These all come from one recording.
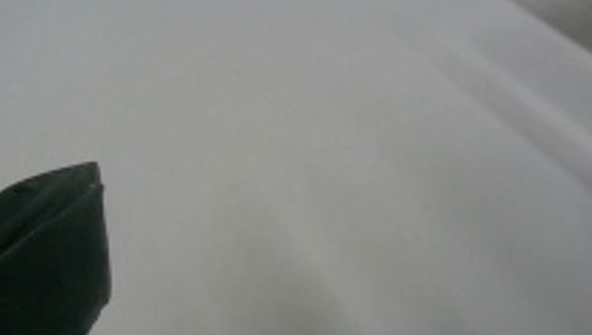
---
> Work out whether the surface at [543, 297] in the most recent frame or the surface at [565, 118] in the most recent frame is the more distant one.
the surface at [565, 118] in the most recent frame
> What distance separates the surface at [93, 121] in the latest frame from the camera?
21.4 cm
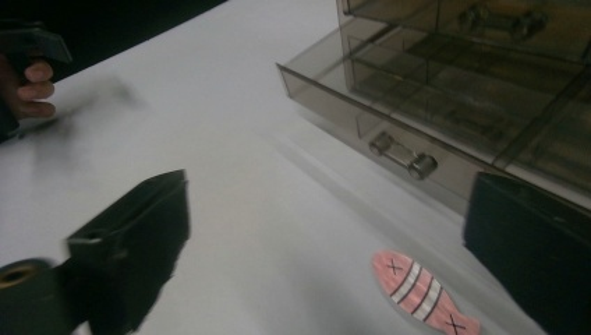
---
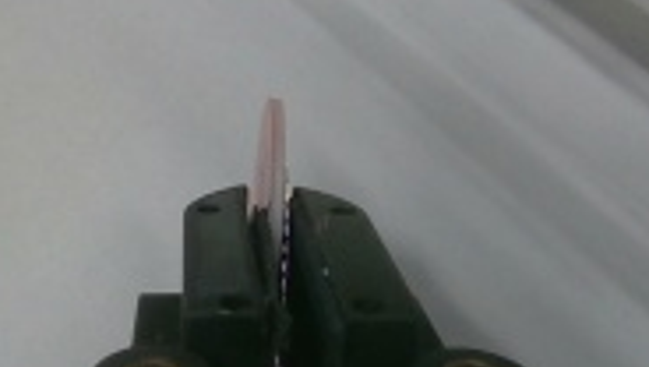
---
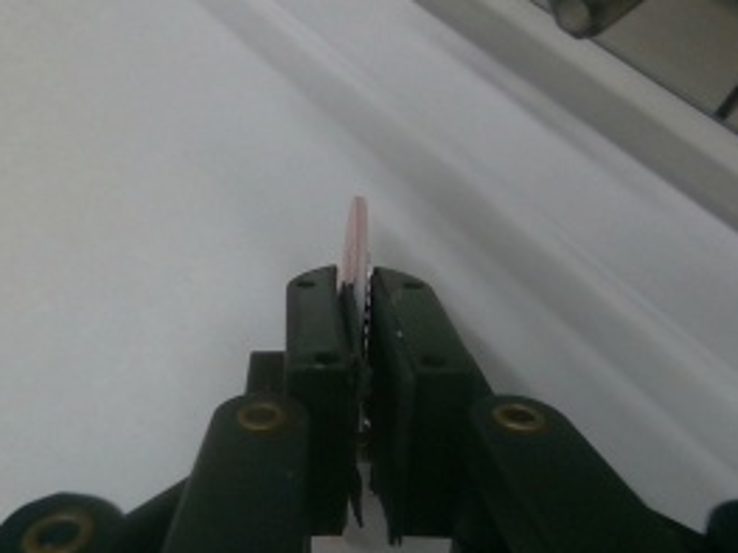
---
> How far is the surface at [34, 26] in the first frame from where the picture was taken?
25.3 cm
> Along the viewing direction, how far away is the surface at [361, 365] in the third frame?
7.5 cm
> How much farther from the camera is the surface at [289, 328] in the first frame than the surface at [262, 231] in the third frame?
5.7 cm
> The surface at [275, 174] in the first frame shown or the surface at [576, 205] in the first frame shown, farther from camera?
the surface at [275, 174] in the first frame shown
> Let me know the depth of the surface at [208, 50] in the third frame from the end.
42.7 cm
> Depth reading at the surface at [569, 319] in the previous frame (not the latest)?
14.6 cm
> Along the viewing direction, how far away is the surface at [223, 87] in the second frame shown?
34.5 cm
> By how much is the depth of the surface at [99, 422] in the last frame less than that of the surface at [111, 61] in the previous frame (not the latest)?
5.3 cm
